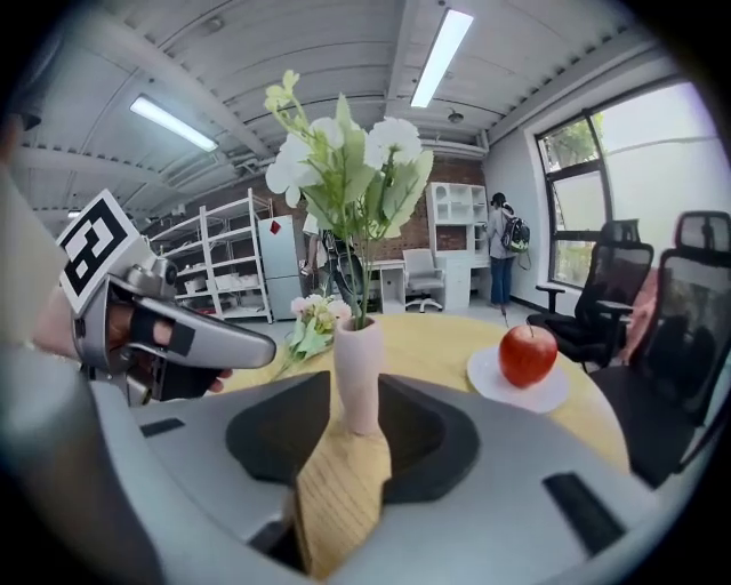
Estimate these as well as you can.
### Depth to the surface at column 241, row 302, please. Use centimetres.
297.6 cm.

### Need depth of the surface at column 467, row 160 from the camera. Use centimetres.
234.5 cm.

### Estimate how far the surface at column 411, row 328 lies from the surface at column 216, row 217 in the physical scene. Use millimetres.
3413 mm.

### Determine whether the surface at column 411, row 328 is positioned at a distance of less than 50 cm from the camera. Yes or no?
Yes.

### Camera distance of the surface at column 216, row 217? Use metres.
2.298 m.

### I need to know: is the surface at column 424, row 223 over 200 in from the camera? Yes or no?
No.

